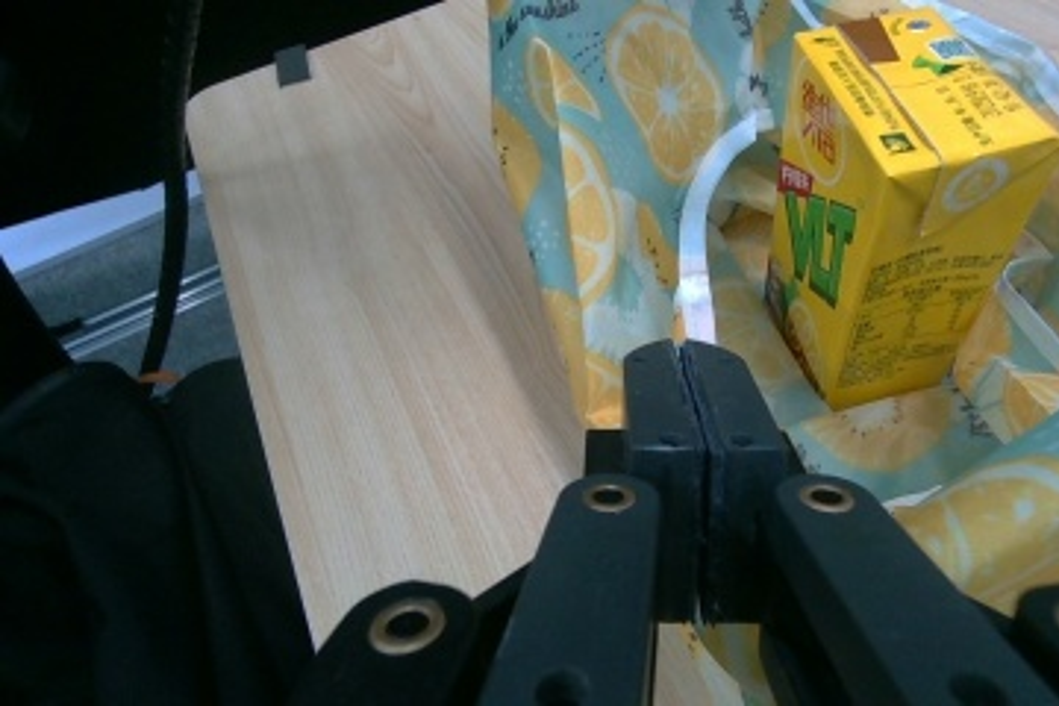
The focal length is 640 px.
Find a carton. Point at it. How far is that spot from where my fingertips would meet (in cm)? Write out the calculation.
Where the fingertips would meet: at (673, 389), depth ≈ 11.2 cm
Carton: at (919, 154), depth ≈ 13.6 cm
Ahead = object depth - fingertip depth = 13.6 - 11.2 = 2.4 cm
Right of the fingertips ≈ 5.5 cm
Down from the fingertips ≈ -4.9 cm
Straight-line distance = √(ahead² + right² + down²) = √(2.4² + 5.5² + (-4.9)²) = 7.7 cm
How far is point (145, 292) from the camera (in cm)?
122.8
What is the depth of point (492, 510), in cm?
21.5
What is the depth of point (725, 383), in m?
0.10
